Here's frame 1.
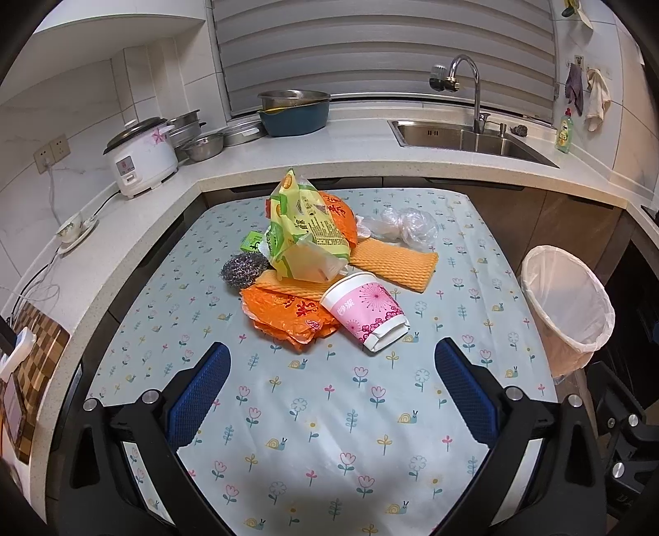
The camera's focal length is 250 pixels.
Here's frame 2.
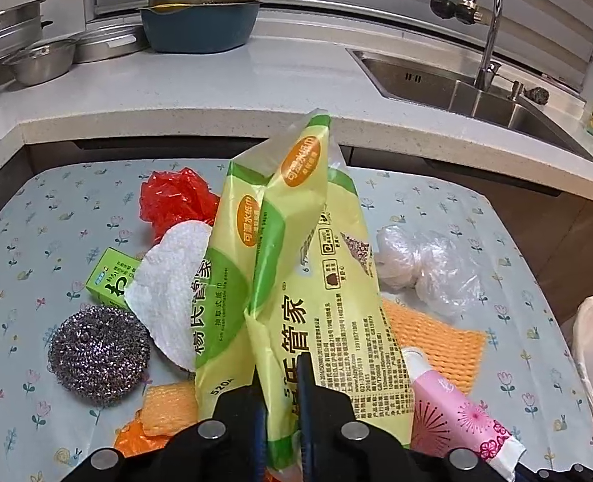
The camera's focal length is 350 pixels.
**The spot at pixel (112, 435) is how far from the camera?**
approximately 184 millimetres

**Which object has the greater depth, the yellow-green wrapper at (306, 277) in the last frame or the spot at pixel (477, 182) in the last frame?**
the spot at pixel (477, 182) in the last frame

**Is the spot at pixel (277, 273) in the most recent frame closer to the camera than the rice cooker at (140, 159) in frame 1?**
yes

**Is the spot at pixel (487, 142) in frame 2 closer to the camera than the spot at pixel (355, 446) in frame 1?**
no

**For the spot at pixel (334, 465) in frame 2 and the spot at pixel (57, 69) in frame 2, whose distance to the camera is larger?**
the spot at pixel (57, 69) in frame 2

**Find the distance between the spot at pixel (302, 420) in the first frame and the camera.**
approximately 226 millimetres

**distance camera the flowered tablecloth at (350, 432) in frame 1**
approximately 211 millimetres

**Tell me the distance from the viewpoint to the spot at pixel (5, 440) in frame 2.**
approximately 158 millimetres

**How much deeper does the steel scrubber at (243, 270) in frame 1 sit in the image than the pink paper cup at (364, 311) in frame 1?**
approximately 70 millimetres

